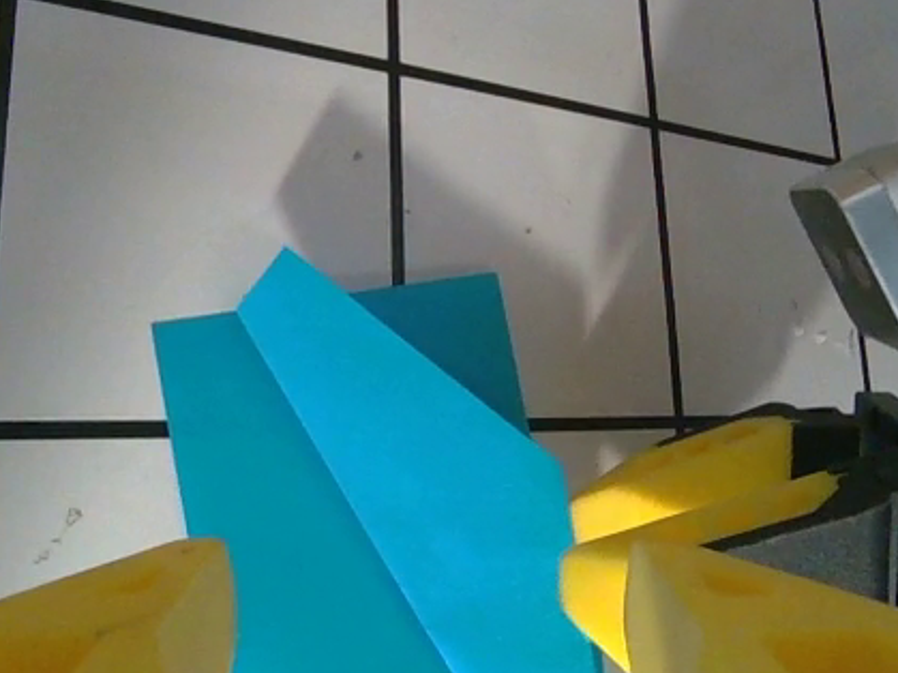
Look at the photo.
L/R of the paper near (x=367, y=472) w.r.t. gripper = left
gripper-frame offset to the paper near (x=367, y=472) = 0.5 inches to the left, 2.4 inches down, 3.6 inches forward
